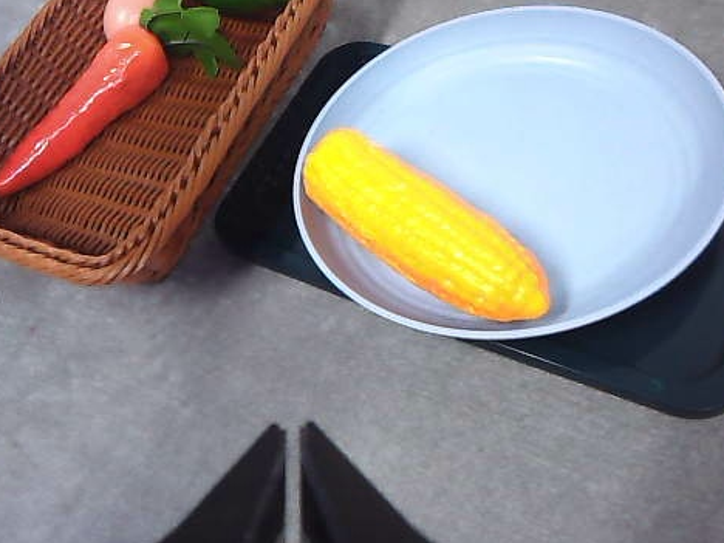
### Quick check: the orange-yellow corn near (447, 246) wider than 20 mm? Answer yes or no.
Yes.

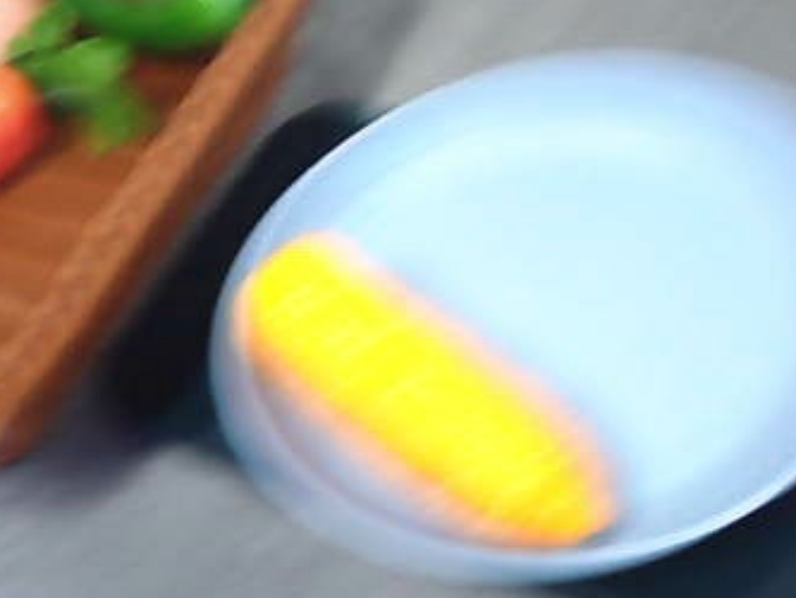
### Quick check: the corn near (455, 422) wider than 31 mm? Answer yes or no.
Yes.

